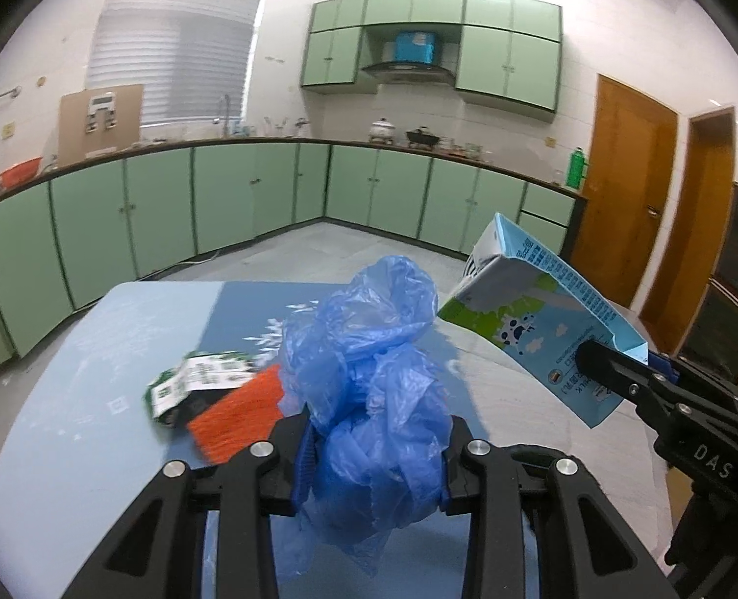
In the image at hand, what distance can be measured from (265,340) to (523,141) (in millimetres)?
2650

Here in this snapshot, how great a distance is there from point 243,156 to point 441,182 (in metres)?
1.412

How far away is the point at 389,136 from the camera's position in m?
2.360

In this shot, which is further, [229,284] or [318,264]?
[318,264]

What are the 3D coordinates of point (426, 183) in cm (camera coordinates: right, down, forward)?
(43.4, -89.1, 215.3)

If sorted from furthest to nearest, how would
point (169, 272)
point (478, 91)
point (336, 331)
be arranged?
point (478, 91)
point (169, 272)
point (336, 331)

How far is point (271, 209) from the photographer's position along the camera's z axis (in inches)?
82.15

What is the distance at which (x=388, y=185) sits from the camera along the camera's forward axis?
90.93 inches

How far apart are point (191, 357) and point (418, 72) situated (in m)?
2.576

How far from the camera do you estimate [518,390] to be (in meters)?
1.041

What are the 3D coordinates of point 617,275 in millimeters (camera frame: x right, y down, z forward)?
(2253, -257, 2030)

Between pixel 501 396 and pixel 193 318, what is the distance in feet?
3.372

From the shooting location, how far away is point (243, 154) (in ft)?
5.449

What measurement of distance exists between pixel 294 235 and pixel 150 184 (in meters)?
1.249

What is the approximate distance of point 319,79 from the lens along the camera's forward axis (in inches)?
89.19

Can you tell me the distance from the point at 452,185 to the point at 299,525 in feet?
7.475

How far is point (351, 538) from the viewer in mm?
81

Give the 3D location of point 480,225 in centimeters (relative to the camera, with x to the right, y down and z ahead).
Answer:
(82.5, -55.7, 207.0)

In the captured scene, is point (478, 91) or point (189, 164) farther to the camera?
point (478, 91)

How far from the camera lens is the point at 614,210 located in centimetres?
186.7

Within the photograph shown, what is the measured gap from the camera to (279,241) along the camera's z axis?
85.16 inches

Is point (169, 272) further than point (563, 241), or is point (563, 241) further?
point (563, 241)

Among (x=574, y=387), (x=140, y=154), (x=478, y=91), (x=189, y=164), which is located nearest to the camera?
(x=574, y=387)
